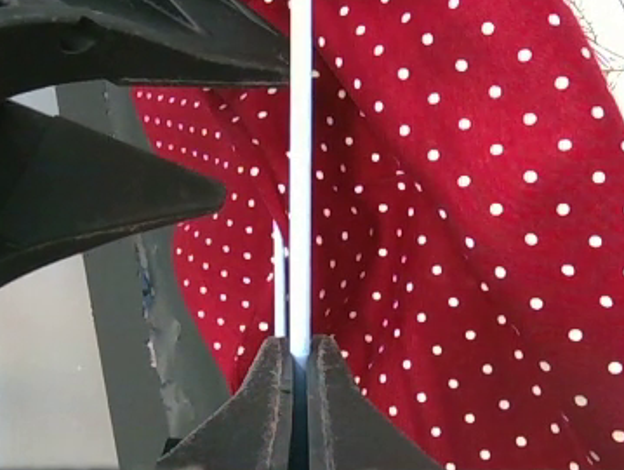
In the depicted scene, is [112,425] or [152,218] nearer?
[152,218]

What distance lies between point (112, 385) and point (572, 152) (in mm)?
305

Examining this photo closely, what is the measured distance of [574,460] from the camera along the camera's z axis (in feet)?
0.65

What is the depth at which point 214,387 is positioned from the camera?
336 mm

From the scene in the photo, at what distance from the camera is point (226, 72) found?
0.582ft

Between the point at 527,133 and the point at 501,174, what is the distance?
1.3 centimetres

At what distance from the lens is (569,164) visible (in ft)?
0.59

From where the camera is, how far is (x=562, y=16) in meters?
0.18

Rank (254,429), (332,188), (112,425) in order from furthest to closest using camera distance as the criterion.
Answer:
(112,425) > (332,188) > (254,429)

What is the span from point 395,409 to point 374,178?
0.266 ft

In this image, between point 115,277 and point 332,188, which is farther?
point 115,277

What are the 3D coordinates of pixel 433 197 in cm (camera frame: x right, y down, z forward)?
(3.5, -1.0, 19.6)

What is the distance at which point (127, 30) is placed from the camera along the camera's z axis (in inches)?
5.92

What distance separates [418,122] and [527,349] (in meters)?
0.08

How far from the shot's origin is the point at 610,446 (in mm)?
183

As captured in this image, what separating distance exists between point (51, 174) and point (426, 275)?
0.13 m

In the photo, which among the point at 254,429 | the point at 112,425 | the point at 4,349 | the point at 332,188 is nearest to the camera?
the point at 254,429

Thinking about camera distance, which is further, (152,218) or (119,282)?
(119,282)

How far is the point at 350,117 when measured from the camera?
9.72 inches

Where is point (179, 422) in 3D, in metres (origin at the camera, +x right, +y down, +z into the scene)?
(-0.069, 0.098, 0.352)

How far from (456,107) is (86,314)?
11.87 inches

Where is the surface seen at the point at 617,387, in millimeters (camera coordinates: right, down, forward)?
(81, 41, 179)

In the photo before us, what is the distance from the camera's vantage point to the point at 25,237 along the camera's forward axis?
0.19 meters
